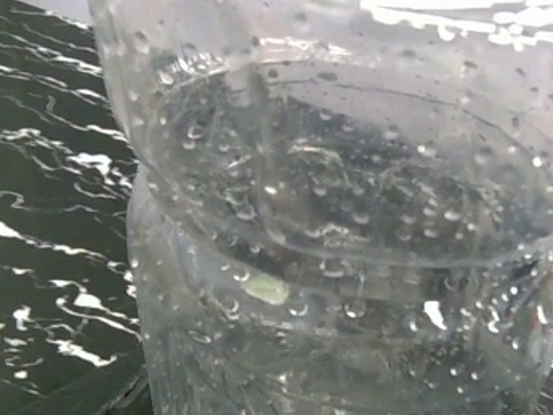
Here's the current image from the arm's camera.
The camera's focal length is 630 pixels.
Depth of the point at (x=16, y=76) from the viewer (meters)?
0.751 metres

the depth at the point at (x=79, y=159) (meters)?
0.653 metres

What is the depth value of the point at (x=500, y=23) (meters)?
0.069 metres

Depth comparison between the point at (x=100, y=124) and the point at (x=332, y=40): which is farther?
The point at (x=100, y=124)

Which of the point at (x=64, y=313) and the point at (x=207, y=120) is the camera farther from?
The point at (x=64, y=313)

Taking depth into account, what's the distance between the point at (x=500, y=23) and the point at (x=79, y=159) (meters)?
0.625 metres

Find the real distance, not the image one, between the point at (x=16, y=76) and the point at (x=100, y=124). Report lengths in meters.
0.126 metres

